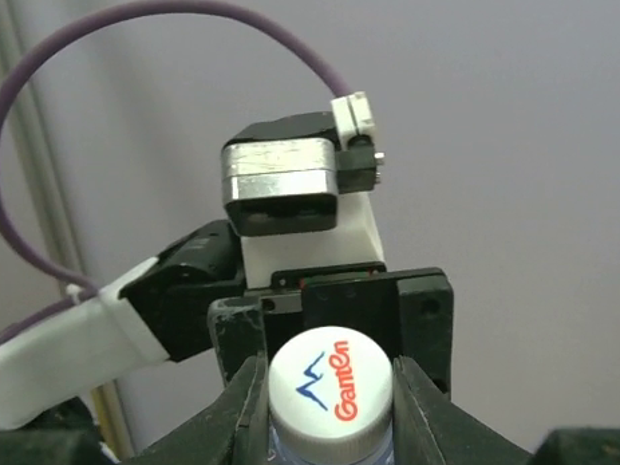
1. In terms of distance to the camera, which is greater: the point at <160, 426> or the point at <417, 106>?
(A) the point at <417, 106>
(B) the point at <160, 426>
B
2. In terms of distance to the camera, which is greater: the point at <318, 387> or the point at <387, 66>?
(A) the point at <387, 66>
(B) the point at <318, 387>
A
3. In terms of distance to the camera, which is greater: the point at <303, 379> or the point at <347, 38>?
(A) the point at <347, 38>
(B) the point at <303, 379>
A
4. Give me the direct distance from the point at <308, 292> to the point at <160, 426>.
(A) 0.48m
(B) 0.68m
B
5. Can you tell how far the point at <308, 292> is from the camera?
(A) 0.24m
(B) 0.43m
(C) 0.78m
A
